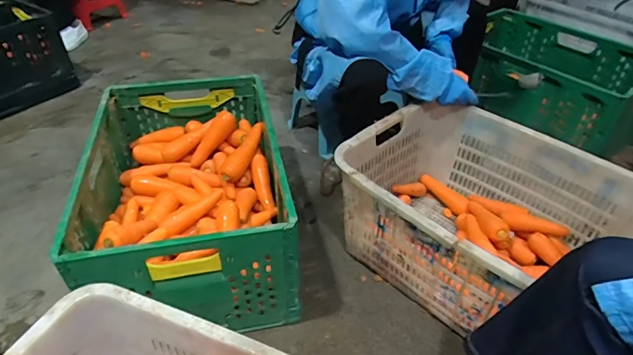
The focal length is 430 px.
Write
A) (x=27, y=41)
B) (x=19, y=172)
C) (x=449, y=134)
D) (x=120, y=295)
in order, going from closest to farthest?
1. (x=120, y=295)
2. (x=449, y=134)
3. (x=19, y=172)
4. (x=27, y=41)

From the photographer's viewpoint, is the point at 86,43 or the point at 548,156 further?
the point at 86,43

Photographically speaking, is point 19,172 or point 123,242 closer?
point 123,242

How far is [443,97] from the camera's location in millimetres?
1036

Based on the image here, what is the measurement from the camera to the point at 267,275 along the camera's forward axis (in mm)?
797

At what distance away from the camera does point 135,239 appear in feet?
2.689

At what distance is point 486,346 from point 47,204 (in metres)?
1.127

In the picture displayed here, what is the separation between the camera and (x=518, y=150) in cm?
102.7

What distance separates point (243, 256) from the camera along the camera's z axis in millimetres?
753

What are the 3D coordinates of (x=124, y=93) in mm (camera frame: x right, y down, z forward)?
(-503, -220, 1126)

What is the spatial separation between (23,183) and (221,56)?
1.018 m

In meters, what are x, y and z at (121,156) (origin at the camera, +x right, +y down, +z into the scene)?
(-0.525, -0.056, 1.157)

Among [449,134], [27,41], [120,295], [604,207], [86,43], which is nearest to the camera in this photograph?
[120,295]

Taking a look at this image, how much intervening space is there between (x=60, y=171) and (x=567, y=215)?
4.526 feet

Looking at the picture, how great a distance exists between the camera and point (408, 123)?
1088mm

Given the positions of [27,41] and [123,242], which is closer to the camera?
[123,242]

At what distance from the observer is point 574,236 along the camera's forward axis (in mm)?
1000

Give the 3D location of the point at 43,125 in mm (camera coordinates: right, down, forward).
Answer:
(-1011, -191, 1589)

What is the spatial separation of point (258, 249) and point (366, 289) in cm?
33.9

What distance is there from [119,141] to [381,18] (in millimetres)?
751

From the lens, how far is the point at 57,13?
211.2 cm

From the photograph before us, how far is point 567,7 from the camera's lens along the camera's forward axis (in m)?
1.766

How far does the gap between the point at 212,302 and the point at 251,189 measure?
1.059ft
